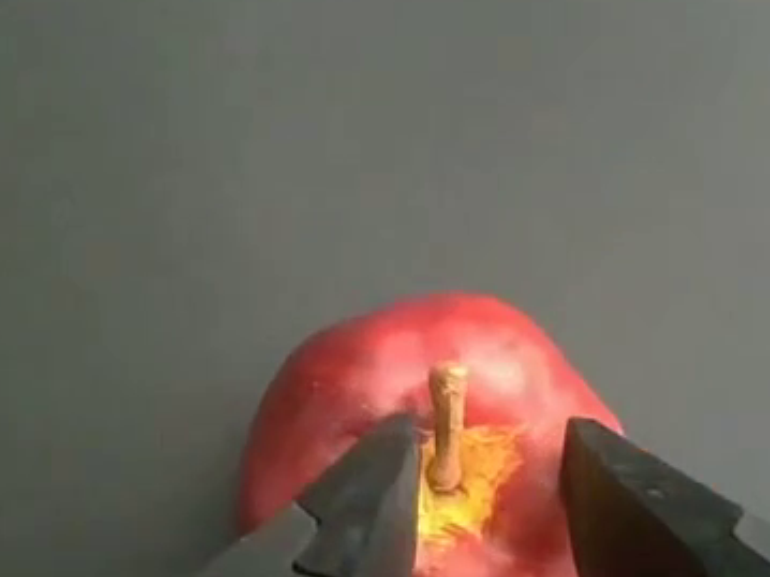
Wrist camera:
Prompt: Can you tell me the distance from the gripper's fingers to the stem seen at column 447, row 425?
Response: 1.1 centimeters

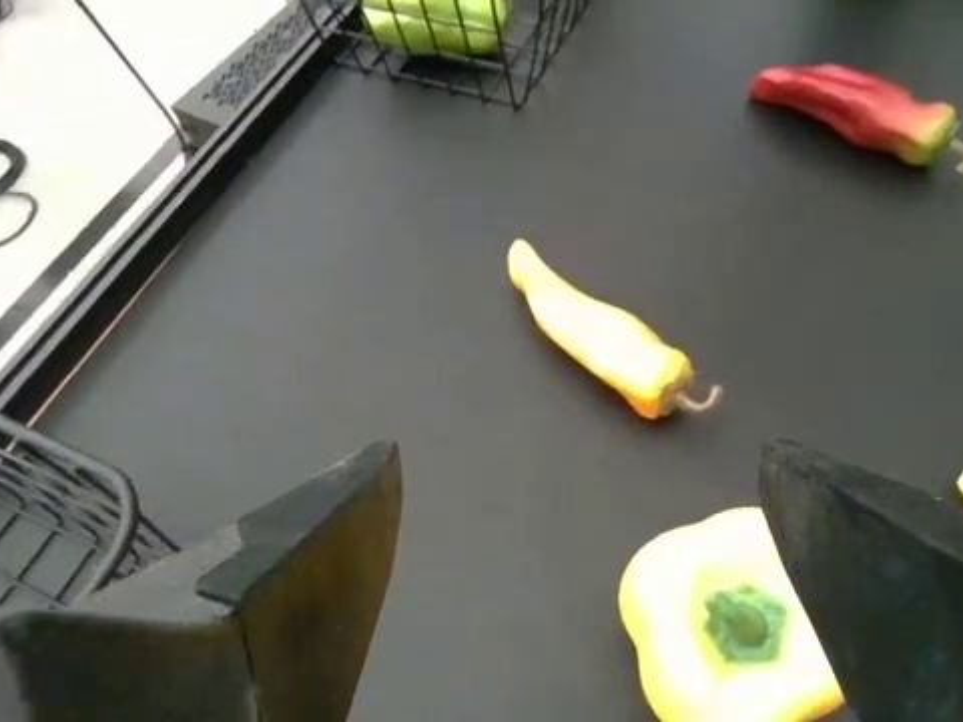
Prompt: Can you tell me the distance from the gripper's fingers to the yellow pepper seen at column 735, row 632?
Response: 13.3 centimeters

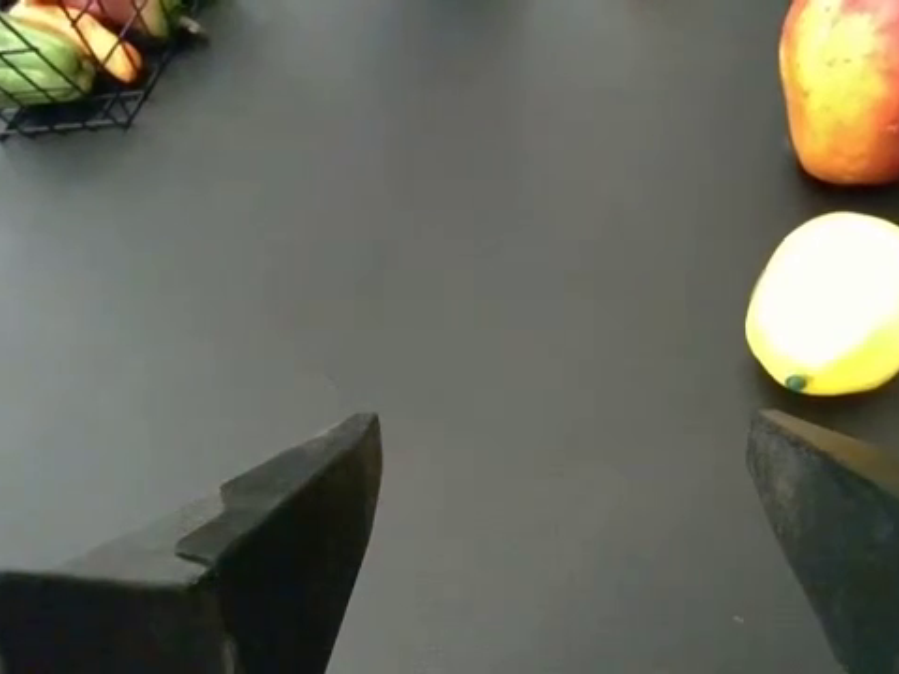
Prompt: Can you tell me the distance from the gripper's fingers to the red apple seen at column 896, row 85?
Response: 19.4 centimeters

